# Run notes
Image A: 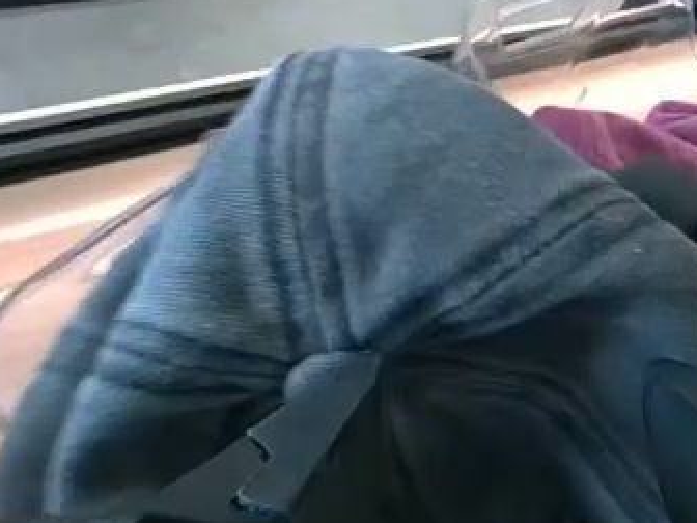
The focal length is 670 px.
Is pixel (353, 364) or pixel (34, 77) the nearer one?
pixel (353, 364)
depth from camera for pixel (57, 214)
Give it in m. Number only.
0.33
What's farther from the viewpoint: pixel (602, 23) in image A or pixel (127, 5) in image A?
pixel (127, 5) in image A
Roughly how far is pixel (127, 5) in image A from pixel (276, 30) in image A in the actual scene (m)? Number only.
0.33
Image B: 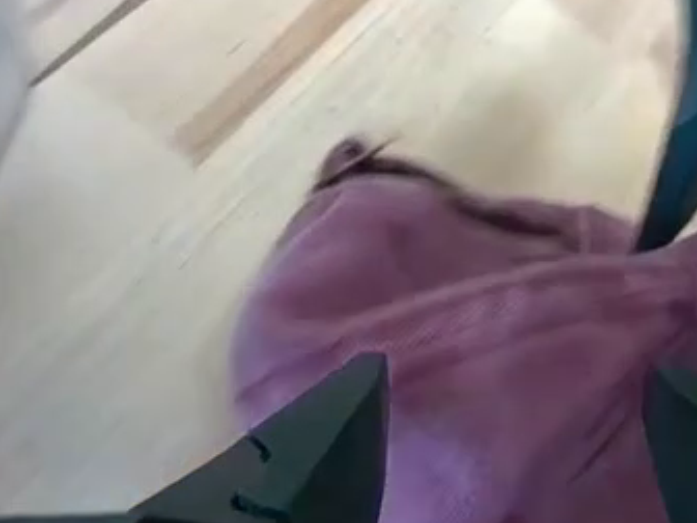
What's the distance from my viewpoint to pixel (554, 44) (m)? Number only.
0.23
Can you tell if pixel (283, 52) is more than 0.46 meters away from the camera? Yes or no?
No
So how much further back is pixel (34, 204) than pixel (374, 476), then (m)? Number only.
0.09
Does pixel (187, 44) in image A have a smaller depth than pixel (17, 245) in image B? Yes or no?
No
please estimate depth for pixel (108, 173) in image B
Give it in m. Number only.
0.18
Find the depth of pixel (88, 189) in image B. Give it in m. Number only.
0.18
